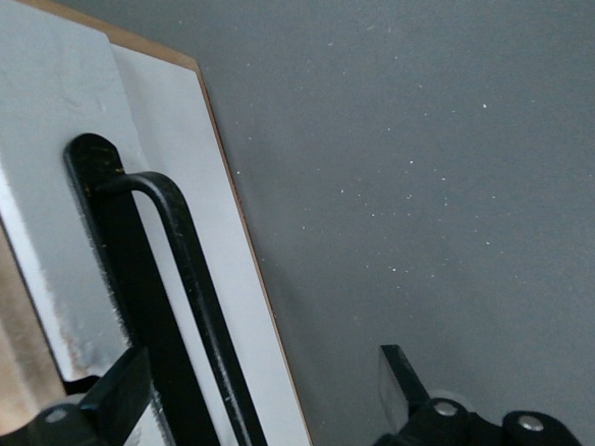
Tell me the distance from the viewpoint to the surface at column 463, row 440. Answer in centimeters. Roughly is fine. 10
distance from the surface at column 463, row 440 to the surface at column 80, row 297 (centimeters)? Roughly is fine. 13
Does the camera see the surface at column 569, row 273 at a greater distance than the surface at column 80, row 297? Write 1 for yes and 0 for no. 1
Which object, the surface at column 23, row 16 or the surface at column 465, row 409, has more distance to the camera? surface at column 23, row 16
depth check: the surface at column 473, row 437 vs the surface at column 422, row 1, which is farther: surface at column 422, row 1
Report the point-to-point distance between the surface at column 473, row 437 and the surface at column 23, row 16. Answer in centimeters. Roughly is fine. 21
